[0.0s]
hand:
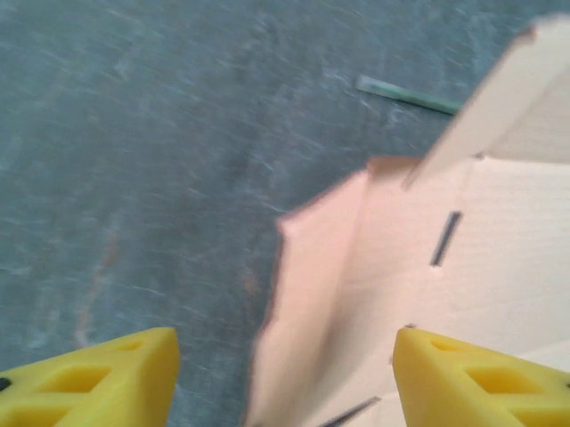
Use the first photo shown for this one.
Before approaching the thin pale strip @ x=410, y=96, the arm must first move 0.12 m right and 0.03 m up.
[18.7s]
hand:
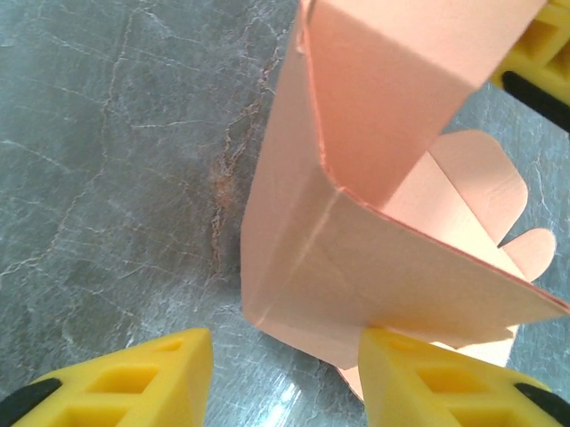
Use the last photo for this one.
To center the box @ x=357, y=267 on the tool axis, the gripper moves 0.01 m right and 0.03 m up.
